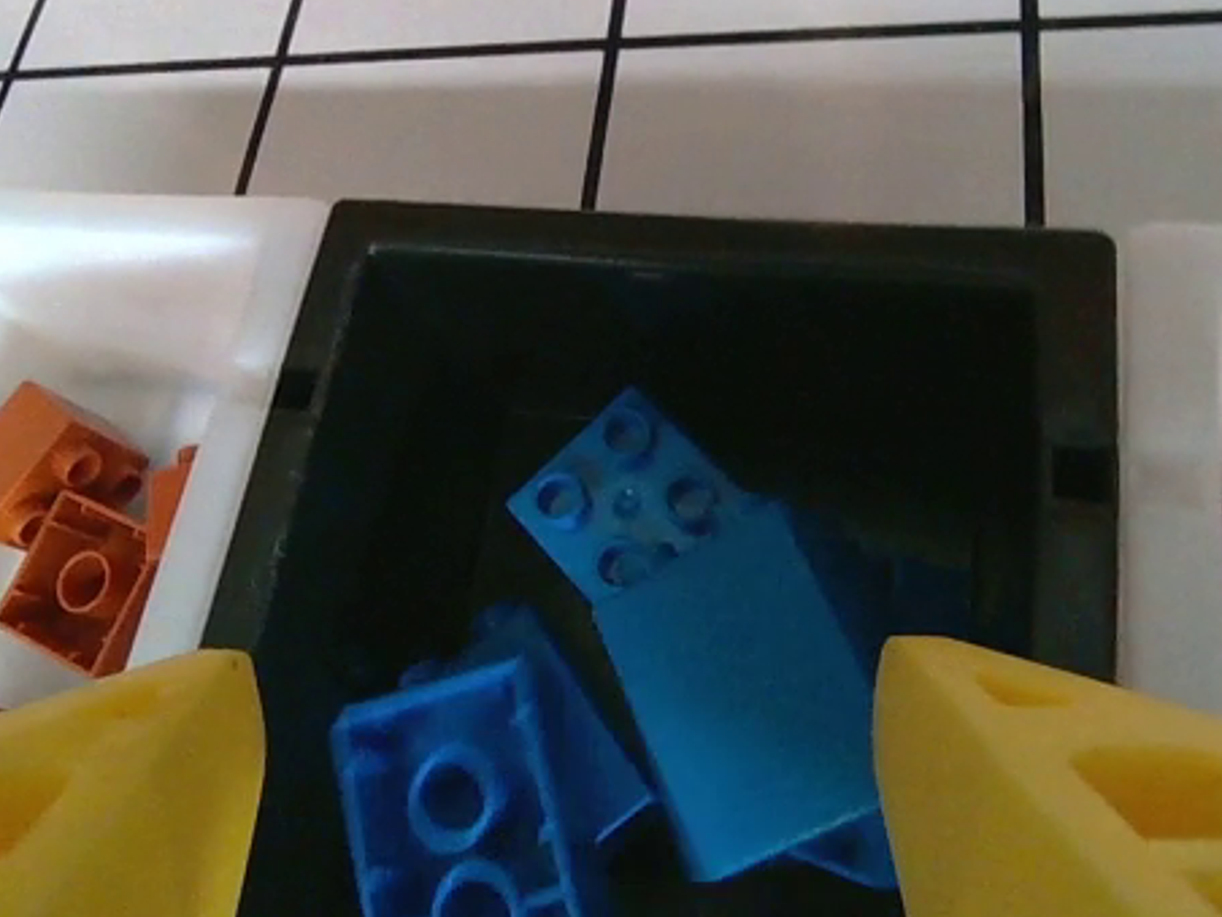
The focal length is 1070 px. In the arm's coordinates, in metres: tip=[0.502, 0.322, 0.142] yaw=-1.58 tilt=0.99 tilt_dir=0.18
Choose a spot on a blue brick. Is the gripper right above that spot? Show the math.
Blue brick: pixel (739, 664)
Where the gripper would land: (698, 776)
Gap right in the picture ≈ 0.007 m
Gap up in the picture ≈ 0.015 m
Picture right, in the arm's axes = (cos(yaw), sin(yaw)) = (cos(-1.58), sin(-1.58)) = (-0.009, -1.000)
Picture up, in the arm's axes = (-sin(yaw), cos(yaw)) = (1.000, -0.009)
Move = gap right × picture right + gap up × picture up = 0.007 × (-0.009, -1.000) + 0.015 × (1.000, -0.009) = (0.015, -0.007) m
New position = tip + move = (0.502, 0.322) + (0.015, -0.007) = (0.517, 0.315) m
Length of the move = √(0.015² + (-0.007)²) = 0.017 m
Lined up (within 0.02 m)? 0.017 < 0.02, so yes
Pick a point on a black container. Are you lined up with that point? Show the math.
Black container: pixel (907, 385)
Where the gripper would land: (698, 776)
Gap right in the picture ≈ 0.037 m
Gap up in the picture ≈ 0.055 m
Picture right, in the arm's axes = (cos(yaw), sin(yaw)) = (cos(-1.58), sin(-1.58)) = (-0.009, -1.000)
Picture up, in the arm's axes = (-sin(yaw), cos(yaw)) = (1.000, -0.009)
Move = gap right × picture right + gap up × picture up = 0.037 × (-0.009, -1.000) + 0.055 × (1.000, -0.009) = (0.055, -0.037) m
New position = tip + move = (0.502, 0.322) + (0.055, -0.037) = (0.557, 0.285) m
Length of the move = √(0.055² + (-0.037)²) = 0.066 m
Lined up (within 0.02 m)? 0.066 ≥ 0.02, so no
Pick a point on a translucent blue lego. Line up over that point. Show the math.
Translucent blue lego: pixel (463, 858)
Where the gripper would land: (698, 776)
Gap right in the picture ≈ -0.034 m
Gap up in the picture ≈ -0.010 m
Picture right, in the arm's axes = (cos(yaw), sin(yaw)) = (cos(-1.58), sin(-1.58)) = (-0.009, -1.000)
Picture up, in the arm's axes = (-sin(yaw), cos(yaw)) = (1.000, -0.009)
Move = gap right × picture right + gap up × picture up = -0.034 × (-0.009, -1.000) + (-0.010) × (1.000, -0.009) = (-0.010, 0.034) m
New position = tip + move = (0.502, 0.322) + (-0.010, 0.034) = (0.492, 0.356) m
Length of the move = √((-0.010)² + 0.034²) = 0.035 m
Lined up to begin with (within 0.02 m)? 0.035 ≥ 0.02, so no
